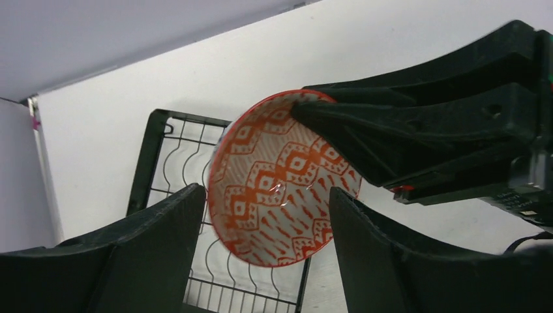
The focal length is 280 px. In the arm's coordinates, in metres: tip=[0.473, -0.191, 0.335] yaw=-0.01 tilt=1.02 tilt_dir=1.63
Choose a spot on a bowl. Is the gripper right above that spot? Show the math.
Bowl: pixel (280, 176)
Going straight down, the gripper lands at: (279, 194)
Error right in the image: about 0.001 m
Error up in the image: about 0.014 m
Image right, in the arm's axes = (cos(yaw), sin(yaw)) = (cos(-0.01), sin(-0.01)) = (1.000, -0.010)
Image up, in the arm's axes = (-sin(yaw), cos(yaw)) = (0.010, 1.000)
Move = error right * image right + error up * image up = 0.001 * (1.000, -0.010) + 0.014 * (0.010, 1.000) = (0.001, 0.014) m
New position = tip + move = (0.473, -0.191) + (0.001, 0.014) = (0.474, -0.177) m
Length of the move = sqrt(0.001^2 + 0.014^2) = 0.014 m
Lined up (within 0.02 m)? 0.014 < 0.02, so yes
